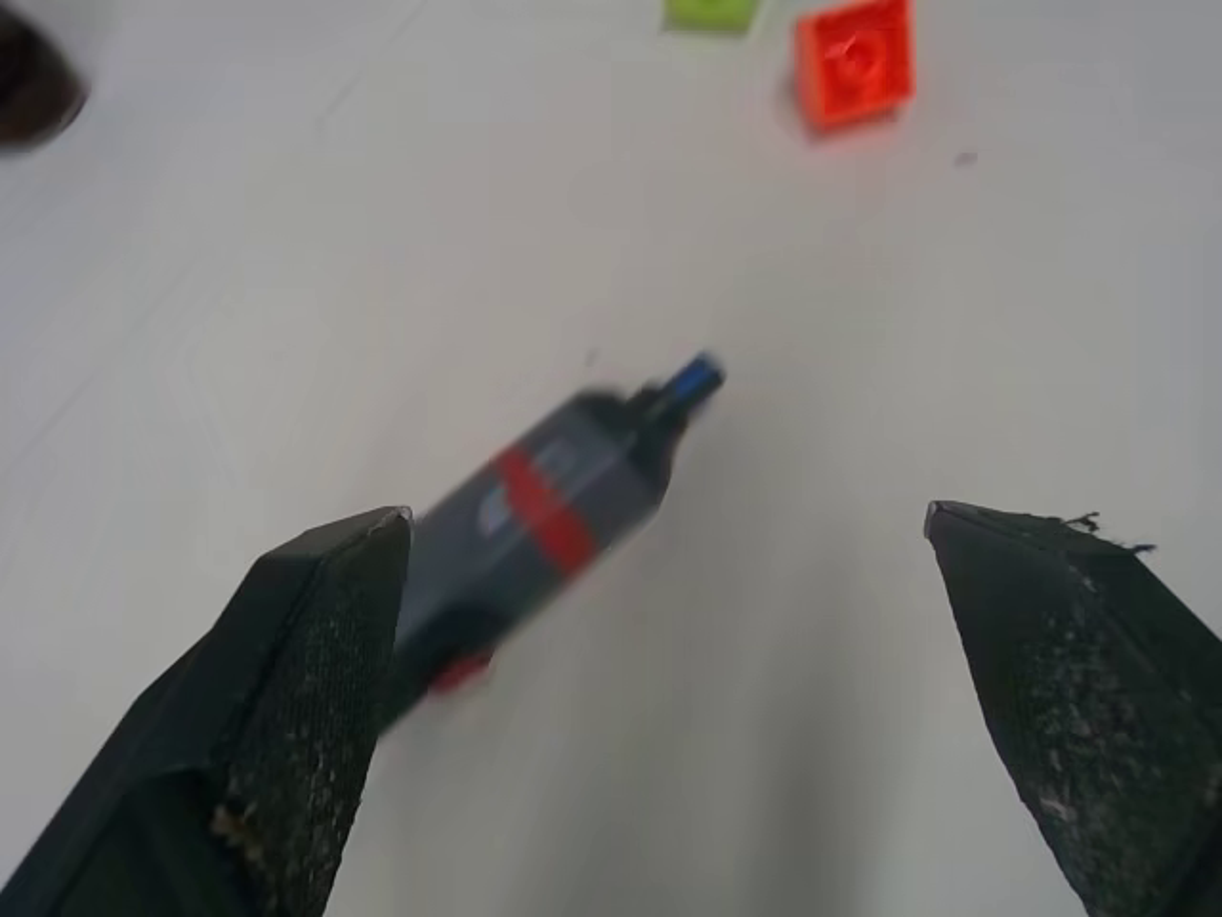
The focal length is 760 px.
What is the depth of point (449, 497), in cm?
17.8
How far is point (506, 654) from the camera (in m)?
0.19
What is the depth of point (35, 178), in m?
0.31
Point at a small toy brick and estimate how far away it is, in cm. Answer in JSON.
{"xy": [850, 48], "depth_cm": 22.4}
